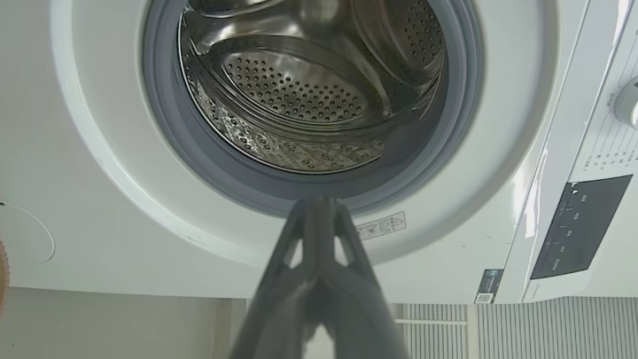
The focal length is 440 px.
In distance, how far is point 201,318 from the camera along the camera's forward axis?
5.021 feet

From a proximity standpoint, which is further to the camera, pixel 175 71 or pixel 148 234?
pixel 148 234

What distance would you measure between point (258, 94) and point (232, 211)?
5.92 inches

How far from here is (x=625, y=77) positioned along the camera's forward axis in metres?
0.420

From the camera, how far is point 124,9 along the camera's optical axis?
0.424 m

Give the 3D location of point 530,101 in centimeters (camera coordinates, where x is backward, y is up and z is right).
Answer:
(-44.2, 8.0, 21.6)

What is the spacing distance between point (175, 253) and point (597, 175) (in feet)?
1.722

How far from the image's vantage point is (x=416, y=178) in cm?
51.1

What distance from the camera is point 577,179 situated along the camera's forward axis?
48.7cm

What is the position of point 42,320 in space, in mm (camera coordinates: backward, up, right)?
(-765, -249, -488)

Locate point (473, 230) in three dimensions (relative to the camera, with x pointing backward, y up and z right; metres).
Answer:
(-0.527, -0.061, 0.188)

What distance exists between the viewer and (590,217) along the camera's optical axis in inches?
20.65

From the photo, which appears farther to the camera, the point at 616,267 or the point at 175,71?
the point at 616,267

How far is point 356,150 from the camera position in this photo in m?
0.542

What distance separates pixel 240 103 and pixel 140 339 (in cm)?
85.8

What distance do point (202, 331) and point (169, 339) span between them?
0.265 meters

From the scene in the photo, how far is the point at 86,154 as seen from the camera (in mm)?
498

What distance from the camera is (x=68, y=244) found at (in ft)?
1.903

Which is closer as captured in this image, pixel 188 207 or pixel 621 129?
pixel 621 129

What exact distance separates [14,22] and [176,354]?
116.3 centimetres

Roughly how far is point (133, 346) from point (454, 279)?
0.875m
